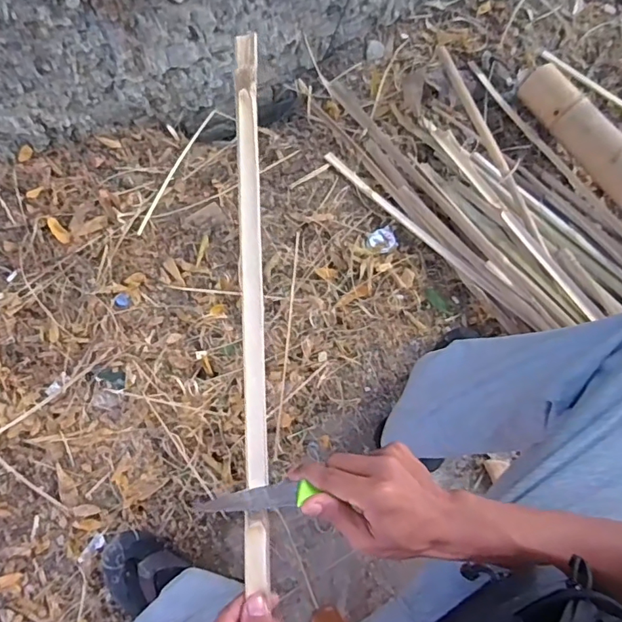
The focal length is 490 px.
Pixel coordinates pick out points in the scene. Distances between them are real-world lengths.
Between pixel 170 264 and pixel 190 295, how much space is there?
6.8 cm

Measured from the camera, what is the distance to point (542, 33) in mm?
1024

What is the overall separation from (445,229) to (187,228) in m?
0.478

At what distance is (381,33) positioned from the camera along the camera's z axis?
3.422 feet

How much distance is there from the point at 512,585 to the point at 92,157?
36.84 inches

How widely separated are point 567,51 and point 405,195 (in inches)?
18.34

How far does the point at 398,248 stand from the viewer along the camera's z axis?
929 mm

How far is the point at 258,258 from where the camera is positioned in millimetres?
425

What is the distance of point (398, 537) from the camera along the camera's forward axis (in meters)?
0.385

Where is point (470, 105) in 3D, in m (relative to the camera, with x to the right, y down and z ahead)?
(0.308, -0.397, 0.956)

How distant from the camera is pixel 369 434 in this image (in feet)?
2.755

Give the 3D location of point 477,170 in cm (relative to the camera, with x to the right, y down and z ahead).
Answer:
(31.6, -26.5, 93.5)

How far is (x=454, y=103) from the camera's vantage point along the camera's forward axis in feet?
3.224

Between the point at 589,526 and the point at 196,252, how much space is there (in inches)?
28.43

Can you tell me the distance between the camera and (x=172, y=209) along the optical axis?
926 millimetres

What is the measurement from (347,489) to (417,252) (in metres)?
0.619

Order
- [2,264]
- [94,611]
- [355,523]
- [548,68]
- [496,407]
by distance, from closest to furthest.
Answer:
[355,523] < [496,407] < [94,611] < [2,264] < [548,68]

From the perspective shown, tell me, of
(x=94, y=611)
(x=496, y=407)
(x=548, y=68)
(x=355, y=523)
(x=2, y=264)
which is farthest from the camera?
(x=548, y=68)

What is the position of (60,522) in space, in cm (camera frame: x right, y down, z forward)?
(-39.4, 33.2, 77.4)

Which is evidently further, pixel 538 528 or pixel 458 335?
pixel 458 335

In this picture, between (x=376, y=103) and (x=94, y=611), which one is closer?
(x=94, y=611)

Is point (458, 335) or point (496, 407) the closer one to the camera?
point (496, 407)

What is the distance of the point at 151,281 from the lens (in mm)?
886
